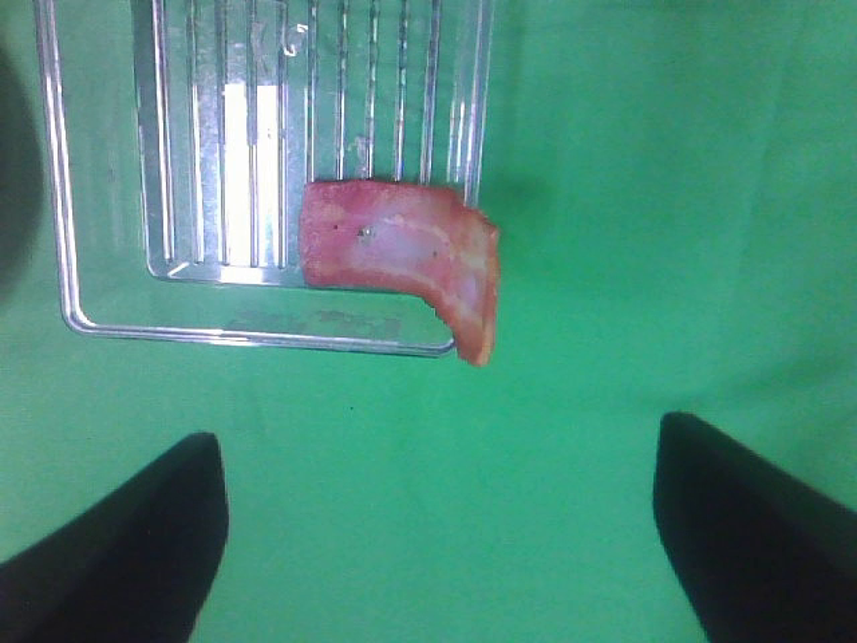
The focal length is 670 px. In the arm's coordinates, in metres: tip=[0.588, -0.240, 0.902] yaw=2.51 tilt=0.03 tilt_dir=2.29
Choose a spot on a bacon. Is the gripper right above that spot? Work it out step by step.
Bacon: at (399, 237)
Where the gripper would land: (409, 241)
Gap right in the picture ≈ -0.003 m
Gap up in the picture ≈ 0.001 m
Picture right, in the arm's axes = (cos(yaw), sin(yaw)) = (cos(2.51), sin(2.51)) = (-0.807, 0.590)
Picture up, in the arm's axes = (-sin(yaw), cos(yaw)) = (-0.590, -0.807)
Move = gap right × picture right + gap up × picture up = -0.003 × (-0.807, 0.590) + 0.001 × (-0.590, -0.807) = (0.002, -0.003) m
Goal = tip + move = (0.588, -0.240) + (0.002, -0.003) = (0.590, -0.243) m
Distance to move = √(0.002² + (-0.003)²) = 0.004 m
Lined up (within 0.02 m)? 0.004 < 0.02, so yes
